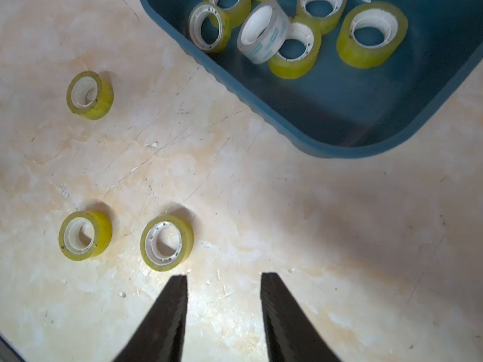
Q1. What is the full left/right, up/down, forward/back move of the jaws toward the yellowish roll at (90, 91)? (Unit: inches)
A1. Left by 6.3 inches, up by 1.7 inches, forward by 8.5 inches

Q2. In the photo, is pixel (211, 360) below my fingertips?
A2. Yes

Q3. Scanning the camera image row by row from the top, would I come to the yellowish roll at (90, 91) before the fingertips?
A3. Yes

